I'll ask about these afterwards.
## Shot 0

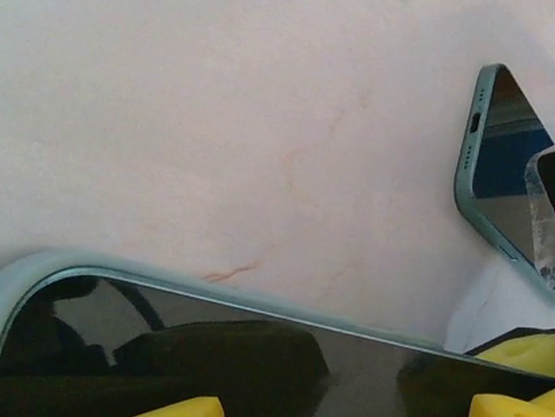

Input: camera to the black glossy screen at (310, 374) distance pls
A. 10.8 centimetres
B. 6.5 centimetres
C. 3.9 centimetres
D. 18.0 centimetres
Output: A
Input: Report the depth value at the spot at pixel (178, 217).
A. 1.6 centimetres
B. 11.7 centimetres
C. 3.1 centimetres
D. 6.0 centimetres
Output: B
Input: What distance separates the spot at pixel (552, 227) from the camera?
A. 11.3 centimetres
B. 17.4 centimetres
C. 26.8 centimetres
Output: B
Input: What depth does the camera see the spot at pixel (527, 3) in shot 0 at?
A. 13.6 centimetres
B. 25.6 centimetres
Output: B
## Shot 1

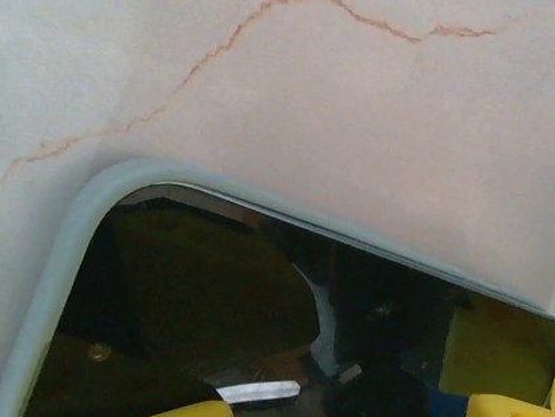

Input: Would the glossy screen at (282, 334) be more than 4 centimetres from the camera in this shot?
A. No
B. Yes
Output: B
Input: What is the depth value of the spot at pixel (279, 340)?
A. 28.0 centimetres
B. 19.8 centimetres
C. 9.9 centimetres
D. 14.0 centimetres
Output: C
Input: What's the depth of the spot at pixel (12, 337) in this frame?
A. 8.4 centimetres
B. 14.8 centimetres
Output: A
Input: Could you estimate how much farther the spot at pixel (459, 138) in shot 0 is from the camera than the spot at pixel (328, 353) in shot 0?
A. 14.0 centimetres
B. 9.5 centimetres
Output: B
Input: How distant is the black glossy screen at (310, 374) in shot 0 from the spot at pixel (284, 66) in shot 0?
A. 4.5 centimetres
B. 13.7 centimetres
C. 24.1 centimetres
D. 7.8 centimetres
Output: D
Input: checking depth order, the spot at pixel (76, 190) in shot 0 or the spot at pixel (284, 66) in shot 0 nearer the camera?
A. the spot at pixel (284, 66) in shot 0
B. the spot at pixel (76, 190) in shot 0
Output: B
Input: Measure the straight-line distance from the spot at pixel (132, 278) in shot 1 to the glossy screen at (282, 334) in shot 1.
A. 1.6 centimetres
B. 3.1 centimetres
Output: B
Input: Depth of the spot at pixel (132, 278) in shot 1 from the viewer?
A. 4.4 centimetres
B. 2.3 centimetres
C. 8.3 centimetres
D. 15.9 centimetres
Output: C
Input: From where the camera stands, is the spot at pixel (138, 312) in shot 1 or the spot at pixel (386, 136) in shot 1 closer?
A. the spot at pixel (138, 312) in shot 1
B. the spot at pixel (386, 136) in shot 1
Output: A
